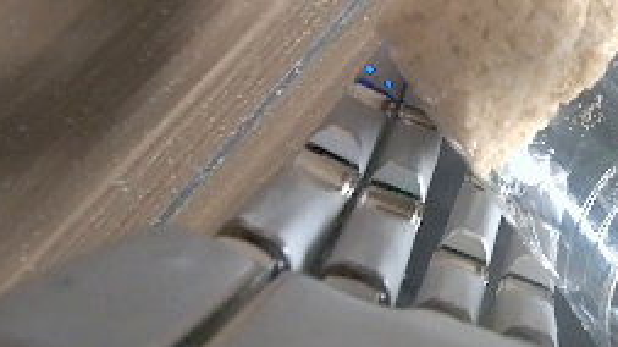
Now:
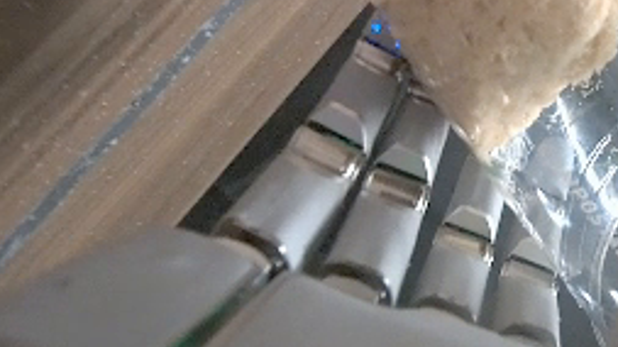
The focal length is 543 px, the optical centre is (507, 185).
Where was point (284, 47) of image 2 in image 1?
[345, 80]
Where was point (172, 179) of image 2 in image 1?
[248, 195]
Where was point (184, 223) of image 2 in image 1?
hidden
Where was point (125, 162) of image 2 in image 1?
[223, 178]
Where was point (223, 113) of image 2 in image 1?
[293, 138]
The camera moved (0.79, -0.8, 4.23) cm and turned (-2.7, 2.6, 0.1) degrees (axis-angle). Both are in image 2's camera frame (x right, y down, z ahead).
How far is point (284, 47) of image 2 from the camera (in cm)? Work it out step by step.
In image 1: (345, 80)
Lens distortion: small, but non-square pixels can throw off triangulation
Estimated depth ≈ 38.5 cm
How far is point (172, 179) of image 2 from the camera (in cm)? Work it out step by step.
In image 1: (248, 195)
Lens distortion: small
With the camera's turn undone = (248, 195) rotated by (2.7, -2.6, -0.1) degrees = (217, 170)
Shift in x = 217 − 172 = 45 px
Pixels from centre = 217 − 507 = -290 px
Depth = (focal length × move right − pixels from centre × move ahead) / shift = (543 × 0.79 − (-290) × 4.23) / 45 = (428.97 − (-1226.7)) / 45 = 1655.67 / 45 = 36.8 cm
